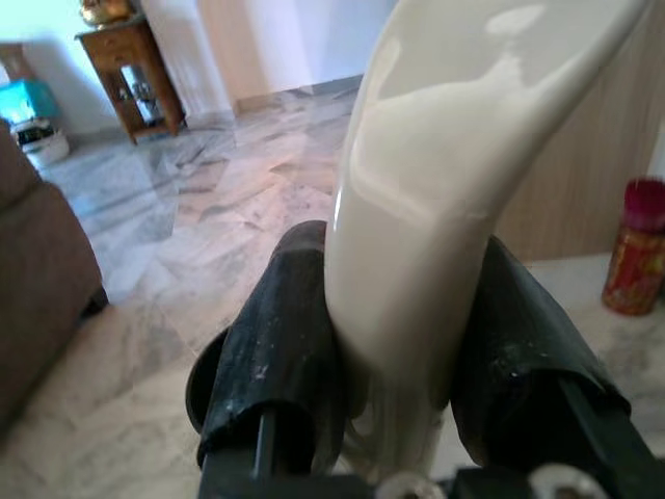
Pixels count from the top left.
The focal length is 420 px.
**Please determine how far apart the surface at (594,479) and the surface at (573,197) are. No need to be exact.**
Somewhere around 111 centimeters.

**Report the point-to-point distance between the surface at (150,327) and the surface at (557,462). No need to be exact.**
Around 136 centimeters.

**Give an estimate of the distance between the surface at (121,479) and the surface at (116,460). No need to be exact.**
Close to 6 centimeters.

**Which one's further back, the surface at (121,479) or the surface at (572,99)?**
The surface at (121,479), I'd say.

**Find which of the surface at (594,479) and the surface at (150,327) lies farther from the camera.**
the surface at (150,327)

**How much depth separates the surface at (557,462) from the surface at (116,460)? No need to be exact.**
About 86 centimeters.

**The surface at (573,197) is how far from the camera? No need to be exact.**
It's 103 centimeters away.

